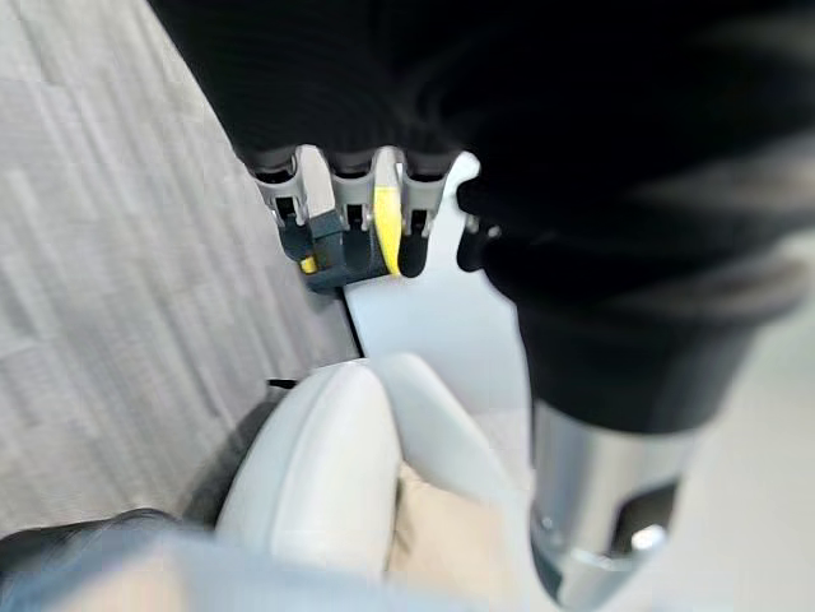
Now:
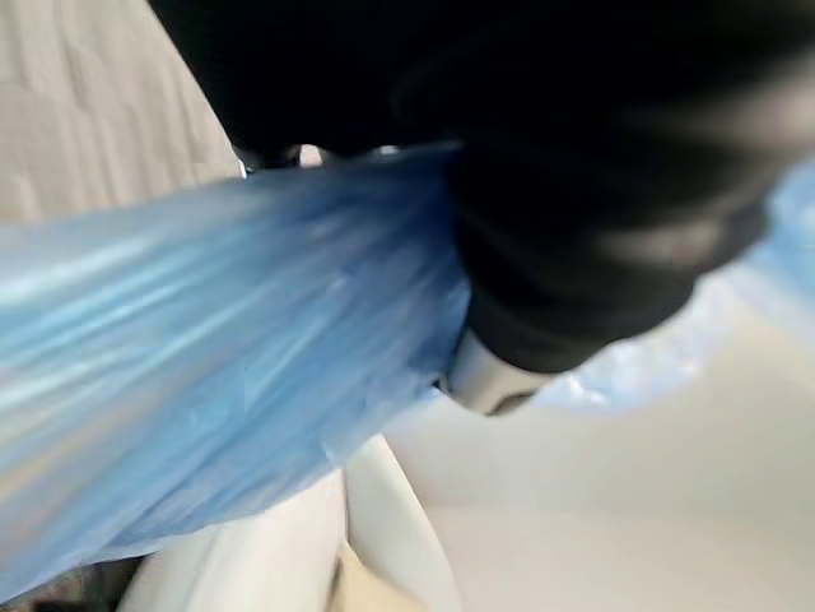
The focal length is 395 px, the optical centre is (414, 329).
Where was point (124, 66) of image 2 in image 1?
[77, 22]
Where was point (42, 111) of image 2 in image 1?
[13, 94]
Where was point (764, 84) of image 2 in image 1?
on the gripper
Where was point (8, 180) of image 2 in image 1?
[4, 177]
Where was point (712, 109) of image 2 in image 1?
on the gripper
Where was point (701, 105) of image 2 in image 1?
on the gripper
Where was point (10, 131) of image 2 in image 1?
out of view
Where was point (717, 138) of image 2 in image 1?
on the gripper
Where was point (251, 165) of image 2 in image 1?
on the gripper
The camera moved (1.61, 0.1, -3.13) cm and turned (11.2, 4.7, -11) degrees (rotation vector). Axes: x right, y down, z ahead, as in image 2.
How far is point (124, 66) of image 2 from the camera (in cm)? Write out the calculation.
Same point in image 1: (77, 22)
Lens distortion: small
With the camera's turn undone = (77, 22) rotated by (-11.2, -4.7, 11) degrees = (124, 62)
Parallax in y = 62 − 66 = -4 px, too small to triangulate
Estimated depth ≈ 86.1 cm
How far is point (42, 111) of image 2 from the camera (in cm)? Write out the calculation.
Same point in image 1: (13, 94)
Lens distortion: small
With the camera's turn undone = (13, 94) rotated by (-11.2, -4.7, 11) degrees = (38, 104)
Parallax in y = 104 − 111 = -7 px, too small to triangulate
Estimated depth ≈ 70.0 cm
